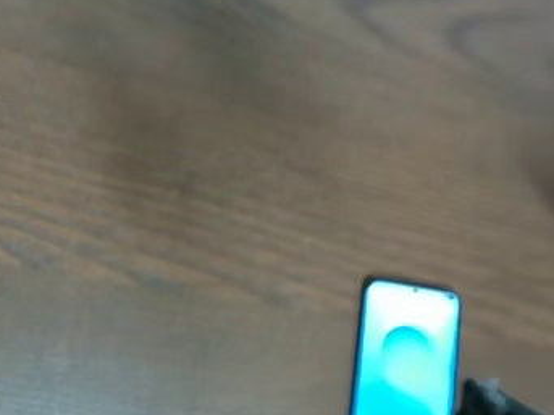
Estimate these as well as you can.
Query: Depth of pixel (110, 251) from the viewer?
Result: 34.0 centimeters
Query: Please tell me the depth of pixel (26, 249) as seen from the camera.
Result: 32.4 centimeters
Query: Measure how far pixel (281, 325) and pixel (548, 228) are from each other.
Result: 24.2 centimeters
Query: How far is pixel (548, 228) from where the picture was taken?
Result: 44.9 centimeters
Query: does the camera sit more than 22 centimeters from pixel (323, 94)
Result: Yes
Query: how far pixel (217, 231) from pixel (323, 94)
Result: 13.8 centimeters
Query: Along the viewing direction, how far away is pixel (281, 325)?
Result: 36.4 centimeters
